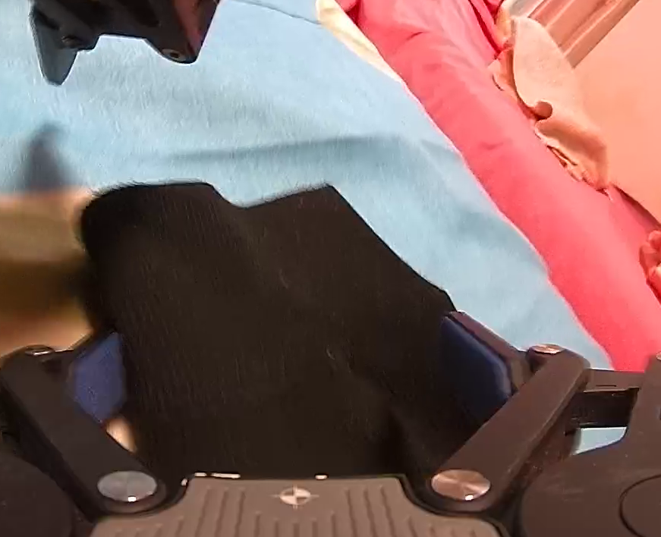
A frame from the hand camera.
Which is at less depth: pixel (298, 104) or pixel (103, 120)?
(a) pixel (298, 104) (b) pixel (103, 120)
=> b
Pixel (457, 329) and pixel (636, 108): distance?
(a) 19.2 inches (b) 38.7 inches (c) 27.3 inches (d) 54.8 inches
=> d
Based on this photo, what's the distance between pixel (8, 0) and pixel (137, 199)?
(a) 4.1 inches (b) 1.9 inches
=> a
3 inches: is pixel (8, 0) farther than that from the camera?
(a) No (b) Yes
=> b
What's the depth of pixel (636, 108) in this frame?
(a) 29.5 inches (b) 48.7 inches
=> b
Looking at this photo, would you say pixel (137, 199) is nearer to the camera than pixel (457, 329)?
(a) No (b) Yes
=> a
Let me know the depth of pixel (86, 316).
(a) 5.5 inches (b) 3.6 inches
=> a
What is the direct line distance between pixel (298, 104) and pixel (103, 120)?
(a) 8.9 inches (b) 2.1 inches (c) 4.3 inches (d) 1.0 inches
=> c
